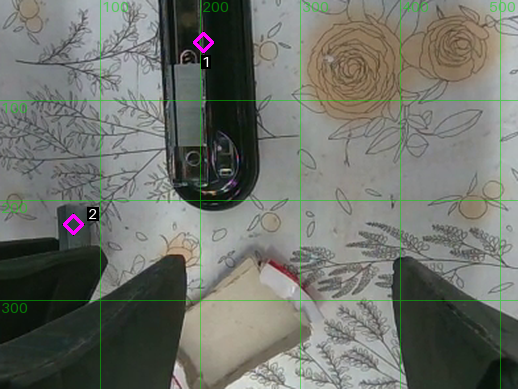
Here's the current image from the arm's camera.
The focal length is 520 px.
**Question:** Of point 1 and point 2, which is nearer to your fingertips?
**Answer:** Point 1

